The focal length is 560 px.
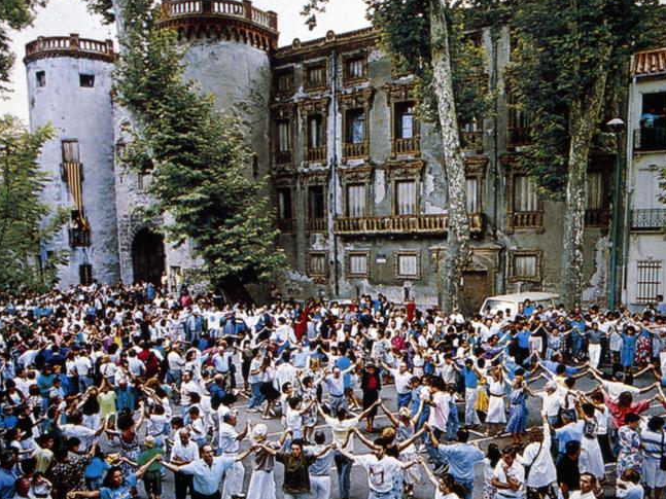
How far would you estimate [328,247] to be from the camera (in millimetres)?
31484

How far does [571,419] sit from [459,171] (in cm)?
1348

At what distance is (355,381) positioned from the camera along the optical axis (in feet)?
47.3

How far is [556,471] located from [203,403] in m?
6.36

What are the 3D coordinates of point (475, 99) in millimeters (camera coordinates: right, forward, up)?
(5913, 23243, 6258)

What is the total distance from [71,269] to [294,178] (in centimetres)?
1575

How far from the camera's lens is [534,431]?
8.77 m

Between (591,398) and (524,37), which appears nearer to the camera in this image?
(591,398)

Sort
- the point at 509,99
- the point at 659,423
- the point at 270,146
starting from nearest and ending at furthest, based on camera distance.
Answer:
1. the point at 659,423
2. the point at 509,99
3. the point at 270,146

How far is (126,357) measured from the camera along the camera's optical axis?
12.7m

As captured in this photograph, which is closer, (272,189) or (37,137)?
(37,137)

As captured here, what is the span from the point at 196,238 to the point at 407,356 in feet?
43.8

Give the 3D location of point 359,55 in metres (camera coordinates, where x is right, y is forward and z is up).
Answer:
(1.43, 29.77, 10.38)

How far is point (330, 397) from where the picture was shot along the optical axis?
470 inches

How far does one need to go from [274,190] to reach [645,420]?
88.4 feet

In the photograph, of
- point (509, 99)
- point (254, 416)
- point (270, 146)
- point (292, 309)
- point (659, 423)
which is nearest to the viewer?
point (659, 423)

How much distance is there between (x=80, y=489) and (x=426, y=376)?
5.99 m

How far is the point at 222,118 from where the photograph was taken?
26.7 m

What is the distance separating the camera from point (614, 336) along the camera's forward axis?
1557cm

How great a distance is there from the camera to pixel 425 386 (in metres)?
10.1

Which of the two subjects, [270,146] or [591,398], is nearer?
[591,398]

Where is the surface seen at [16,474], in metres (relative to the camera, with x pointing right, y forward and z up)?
(-4.51, 7.93, -3.22)

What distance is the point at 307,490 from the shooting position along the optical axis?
768cm
